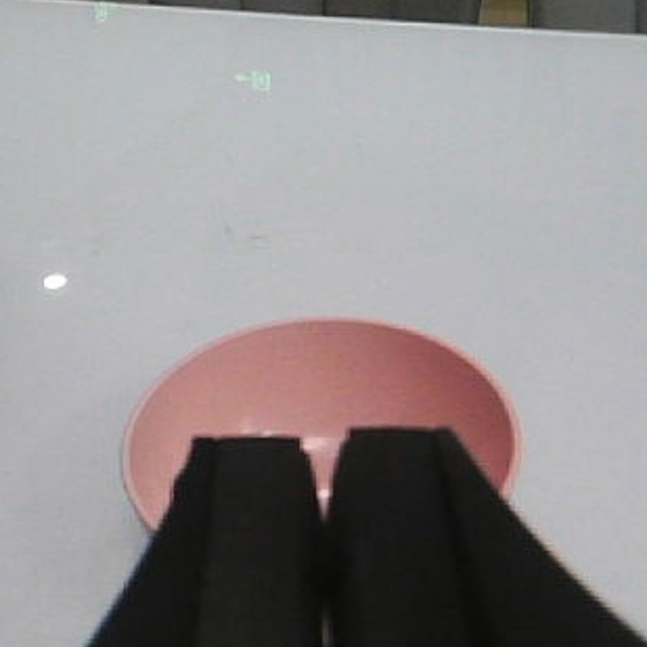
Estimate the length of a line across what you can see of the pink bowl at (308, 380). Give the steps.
Real size ≈ 13.3 cm
Opposite edges: (126, 432), (505, 396)
Apparent size = √((505 - 126)² + (432 - 396)²) = 381 px
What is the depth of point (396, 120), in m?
0.725
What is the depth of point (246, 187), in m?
0.644
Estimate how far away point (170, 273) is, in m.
0.556
